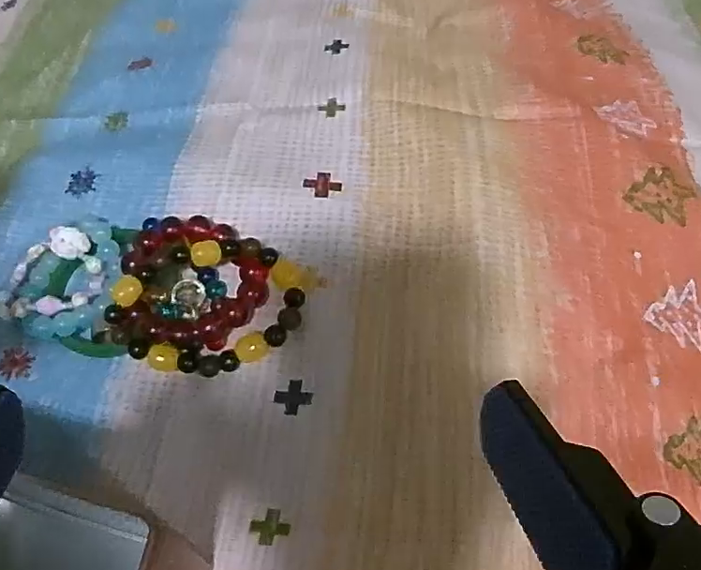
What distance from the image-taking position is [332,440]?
22.8cm

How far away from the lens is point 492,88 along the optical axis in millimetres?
334

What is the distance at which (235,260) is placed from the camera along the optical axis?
0.27m

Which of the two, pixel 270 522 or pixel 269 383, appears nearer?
pixel 270 522

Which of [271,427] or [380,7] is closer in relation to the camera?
[271,427]

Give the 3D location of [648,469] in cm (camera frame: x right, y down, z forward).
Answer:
(13.0, 8.0, 21.6)

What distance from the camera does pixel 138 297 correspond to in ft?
0.80

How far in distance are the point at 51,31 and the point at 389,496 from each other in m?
0.44

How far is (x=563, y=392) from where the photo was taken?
237mm

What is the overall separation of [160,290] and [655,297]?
0.792 ft

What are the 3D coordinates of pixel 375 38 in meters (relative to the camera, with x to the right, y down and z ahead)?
(0.021, -0.165, 0.367)

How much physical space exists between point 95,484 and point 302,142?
0.21 metres

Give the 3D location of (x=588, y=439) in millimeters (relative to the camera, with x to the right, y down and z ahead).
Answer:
(103, 66, 226)

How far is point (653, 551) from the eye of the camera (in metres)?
0.07

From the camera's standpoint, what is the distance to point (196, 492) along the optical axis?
0.712 feet

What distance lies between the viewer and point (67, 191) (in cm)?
30.7

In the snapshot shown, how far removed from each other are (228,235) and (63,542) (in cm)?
16.9

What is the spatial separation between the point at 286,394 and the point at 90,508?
0.10 metres

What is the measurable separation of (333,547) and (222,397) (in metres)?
0.08

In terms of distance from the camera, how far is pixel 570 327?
0.25 m

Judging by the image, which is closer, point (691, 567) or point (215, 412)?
point (691, 567)

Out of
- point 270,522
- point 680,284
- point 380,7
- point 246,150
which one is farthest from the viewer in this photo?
point 380,7

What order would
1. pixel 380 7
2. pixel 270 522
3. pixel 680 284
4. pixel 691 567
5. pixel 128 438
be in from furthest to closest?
pixel 380 7 → pixel 680 284 → pixel 128 438 → pixel 270 522 → pixel 691 567
